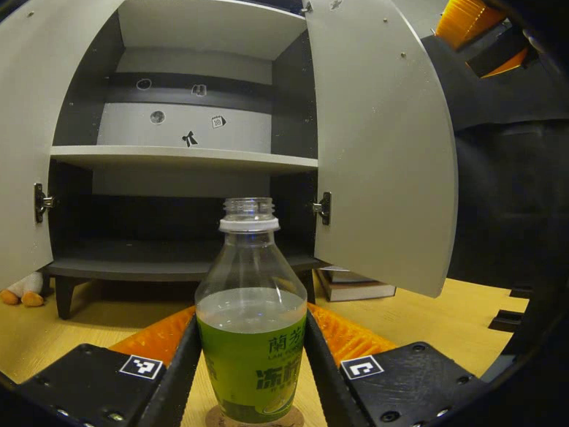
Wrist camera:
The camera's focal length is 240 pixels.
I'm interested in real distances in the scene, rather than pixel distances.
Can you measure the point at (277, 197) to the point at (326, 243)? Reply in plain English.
The point at (326, 243) lies at a distance from the point at (277, 197) of about 231mm.

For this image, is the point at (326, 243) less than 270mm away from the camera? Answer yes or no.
no

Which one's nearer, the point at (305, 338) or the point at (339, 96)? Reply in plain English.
Between the point at (305, 338) and the point at (339, 96), the one that comes first in depth is the point at (305, 338).

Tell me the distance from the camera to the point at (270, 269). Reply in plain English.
The depth of the point at (270, 269) is 109mm.

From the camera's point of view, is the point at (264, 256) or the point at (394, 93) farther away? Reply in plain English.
For the point at (394, 93) versus the point at (264, 256), the deeper object is the point at (394, 93).

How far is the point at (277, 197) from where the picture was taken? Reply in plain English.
From the lens, the point at (277, 197) is about 576mm away.

